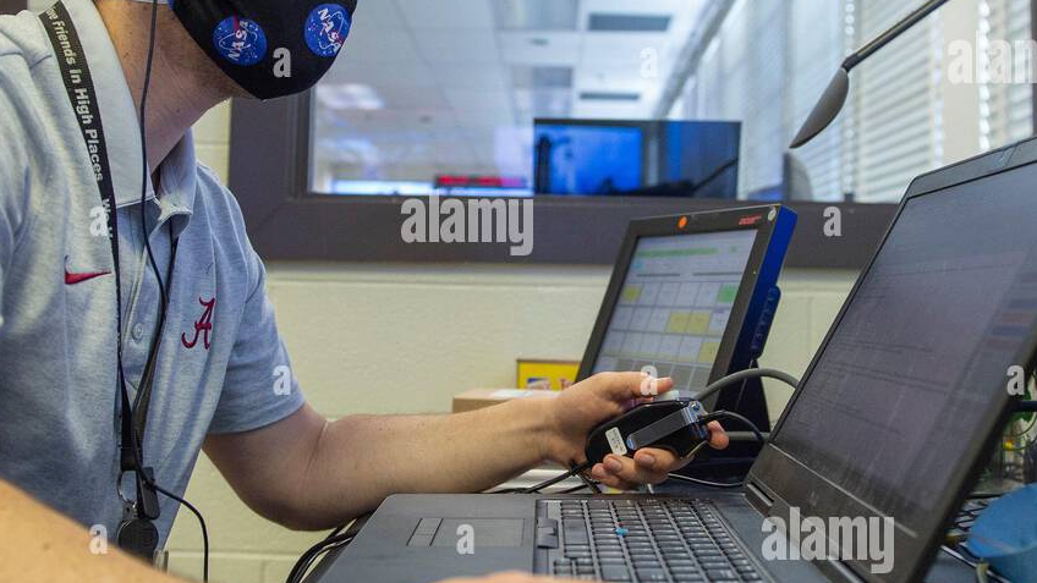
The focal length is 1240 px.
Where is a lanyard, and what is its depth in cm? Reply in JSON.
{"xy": [105, 196], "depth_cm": 72.7}
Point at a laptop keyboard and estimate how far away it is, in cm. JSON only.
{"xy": [664, 554], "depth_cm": 58.4}
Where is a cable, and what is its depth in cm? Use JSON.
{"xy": [143, 127], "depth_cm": 77.7}
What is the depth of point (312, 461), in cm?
92.9
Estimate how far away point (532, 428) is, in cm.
87.1
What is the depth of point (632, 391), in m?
0.855
